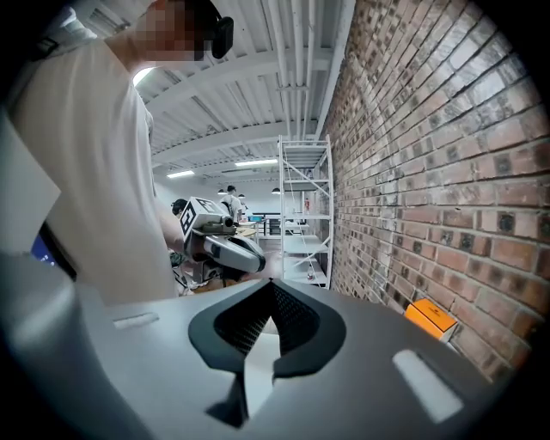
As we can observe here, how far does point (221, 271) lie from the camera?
8.22 inches

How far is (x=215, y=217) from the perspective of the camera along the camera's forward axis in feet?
0.750

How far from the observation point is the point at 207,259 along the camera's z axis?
0.204 m

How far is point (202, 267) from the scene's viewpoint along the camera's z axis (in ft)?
0.642

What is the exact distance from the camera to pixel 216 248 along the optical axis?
186 mm
